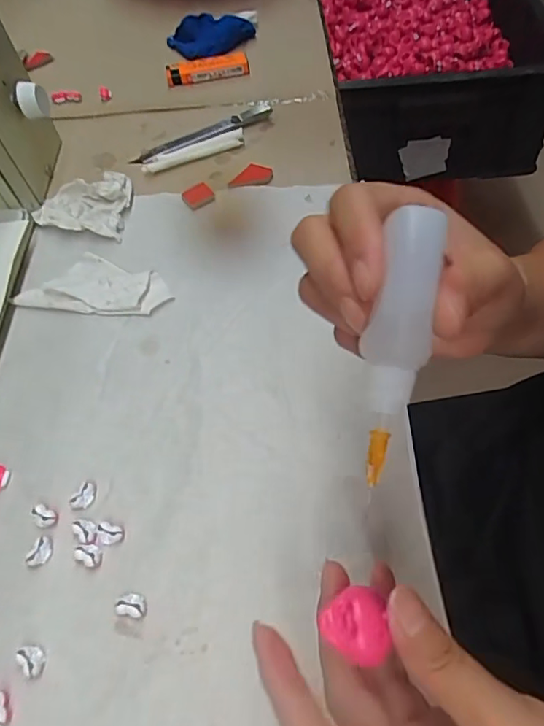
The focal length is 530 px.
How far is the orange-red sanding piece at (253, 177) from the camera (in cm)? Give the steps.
Edge pixels: (229, 181), (273, 178)
True span ≈ 3.6 cm
Apparent span = √((273 − 229)² + (181 − 178)²) = 44 px
Distance from the camera = focal length × true span / apparent span = 530 × 3.6 / 44 = 43.4 cm
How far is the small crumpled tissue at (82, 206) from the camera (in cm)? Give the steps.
Edge pixels: (33, 212), (128, 212)
True span ≈ 7.5 cm
Apparent span = 128 − 33 = 95 px
Distance from the camera = focal length × true span / apparent span = 530 × 7.5 / 95 = 41.8 cm
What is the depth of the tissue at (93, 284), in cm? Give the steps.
Edge pixels: (25, 290), (160, 306)
True span ≈ 9.6 cm
Apparent span = √((160 − 25)² + (306 − 290)²) = 136 px
Distance from the camera = focal length × true span / apparent span = 530 × 9.6 / 136 = 37.4 cm
